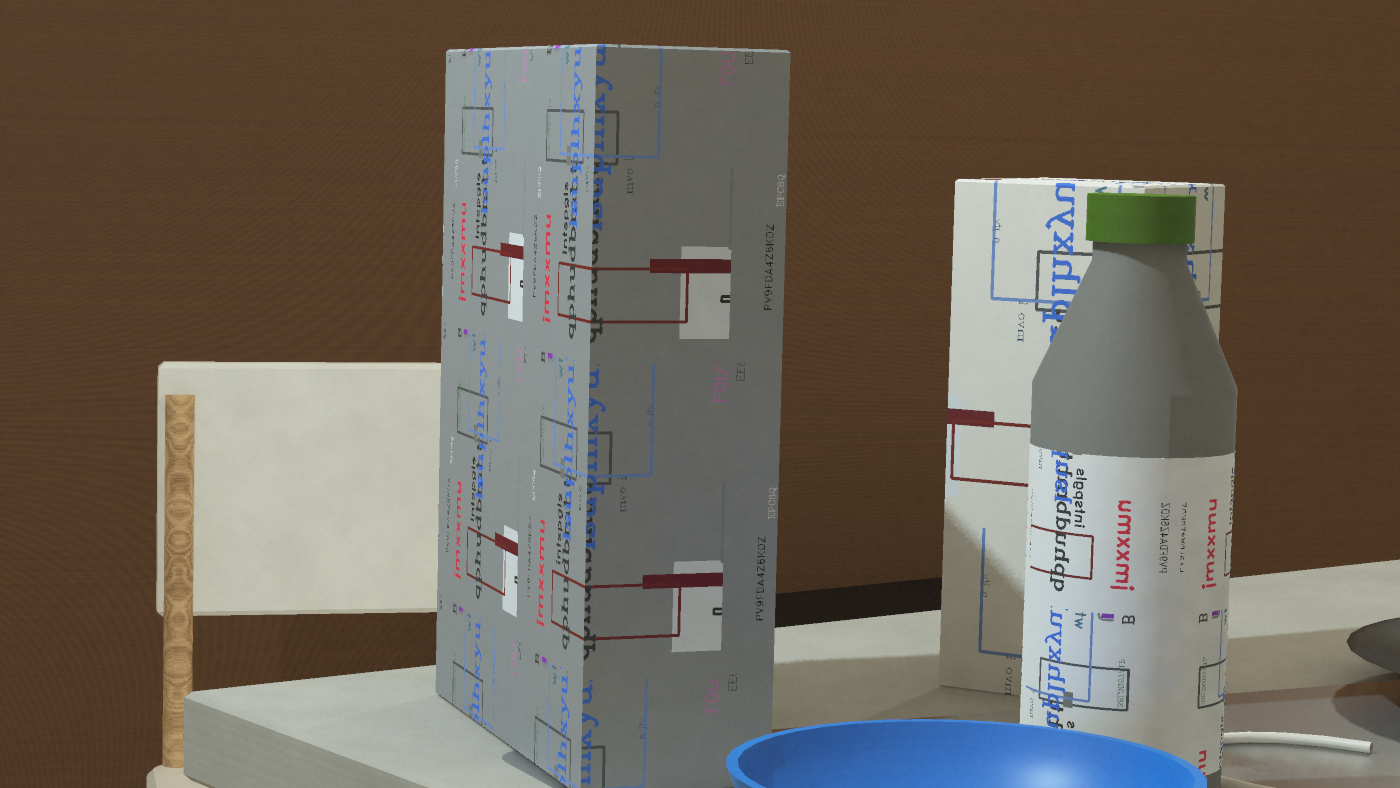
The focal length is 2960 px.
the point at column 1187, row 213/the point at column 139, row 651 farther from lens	The point at column 139, row 651.
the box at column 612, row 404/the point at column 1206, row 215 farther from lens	The point at column 1206, row 215.
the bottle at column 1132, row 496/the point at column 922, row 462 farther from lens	The point at column 922, row 462.
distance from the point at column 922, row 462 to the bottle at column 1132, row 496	295 centimetres.
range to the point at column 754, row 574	85 centimetres.
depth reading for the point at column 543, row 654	87 centimetres.
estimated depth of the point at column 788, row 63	84 centimetres.
